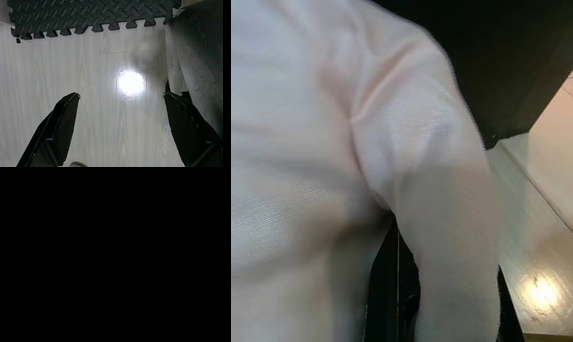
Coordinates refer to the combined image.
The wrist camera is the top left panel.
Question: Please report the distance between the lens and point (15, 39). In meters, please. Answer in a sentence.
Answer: Point (15, 39) sits 0.564 m from the camera.

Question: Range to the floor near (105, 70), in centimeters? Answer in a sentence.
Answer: The z-distance from the camera to the floor near (105, 70) is 50.5 cm.

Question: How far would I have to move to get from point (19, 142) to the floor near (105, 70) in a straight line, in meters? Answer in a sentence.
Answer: Going straight from point (19, 142) to the floor near (105, 70) covers 0.546 m.

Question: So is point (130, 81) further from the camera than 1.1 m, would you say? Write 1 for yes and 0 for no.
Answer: 0

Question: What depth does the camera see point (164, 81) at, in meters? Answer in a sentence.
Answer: The camera is separated from point (164, 81) by 0.465 m.

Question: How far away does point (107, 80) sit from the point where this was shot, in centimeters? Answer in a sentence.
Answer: Along the camera's viewing axis, point (107, 80) is 51.0 cm out.

